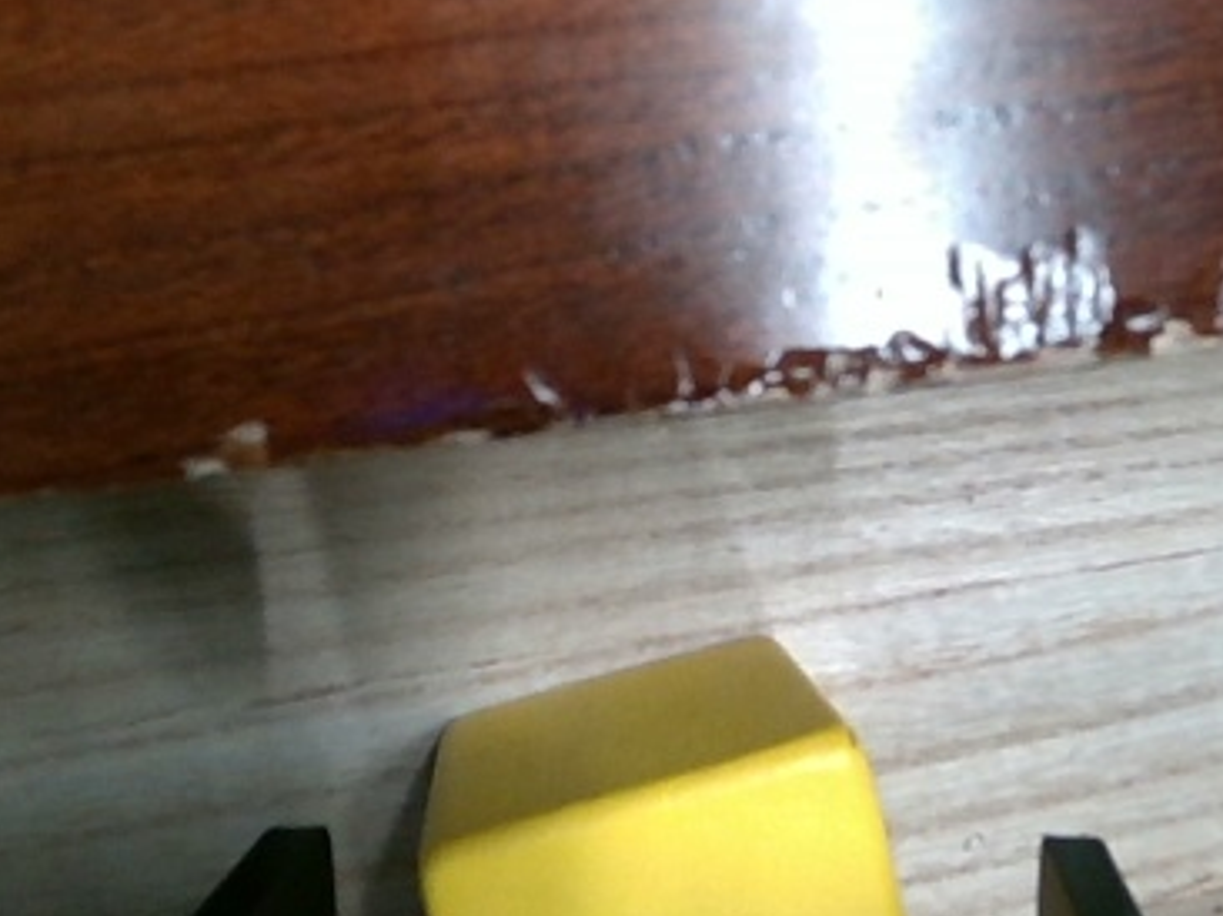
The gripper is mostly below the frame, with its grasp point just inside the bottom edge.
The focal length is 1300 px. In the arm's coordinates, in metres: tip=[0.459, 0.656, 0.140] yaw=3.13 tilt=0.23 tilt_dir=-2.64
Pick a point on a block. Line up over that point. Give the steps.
Block: pixel (663, 867)
Spot straight below the gripper: (698, 877)
Gap right in the picture: about -0.007 m
Gap up in the picture: about 0.012 m
Picture right, in the arm's axes = (cos(yaw), sin(yaw)) = (cos(3.13), sin(3.13)) = (-1.000, 0.012)
Picture up, in the arm's axes = (-sin(yaw), cos(yaw)) = (-0.012, -1.000)
Move = gap right * picture right + gap up * picture up = -0.007 * (-1.000, 0.012) + 0.012 * (-0.012, -1.000) = (0.007, -0.012) m
Target = tip + move = (0.459, 0.656) + (0.007, -0.012) = (0.466, 0.644) m
Length of the move = sqrt(0.007^2 + (-0.012)^2) = 0.014 m
Lined up to begin with (within 0.02 m)? 0.014 < 0.02, so yes
